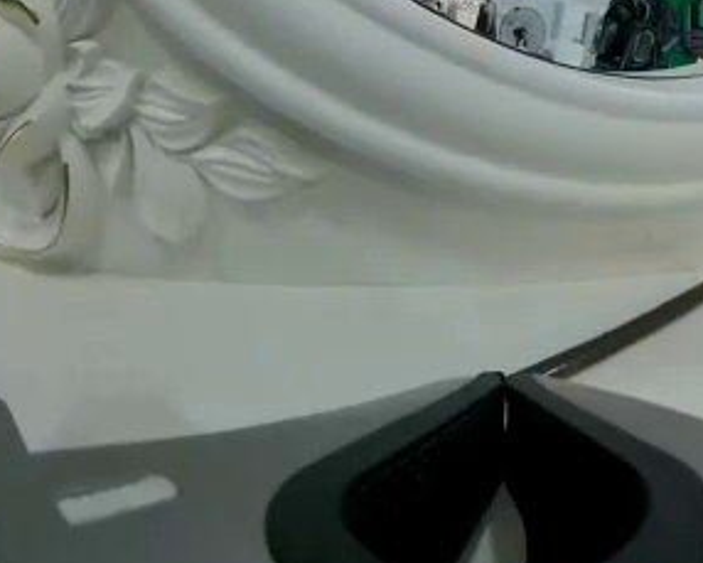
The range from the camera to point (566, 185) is 11.0 cm.
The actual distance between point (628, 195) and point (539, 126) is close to 4.9 cm.
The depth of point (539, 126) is 9.8 cm.
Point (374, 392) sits 13.0 cm from the camera.
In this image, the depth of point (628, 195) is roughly 10.8 cm.
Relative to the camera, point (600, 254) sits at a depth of 14.2 cm.
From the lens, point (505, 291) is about 15.5 cm away.
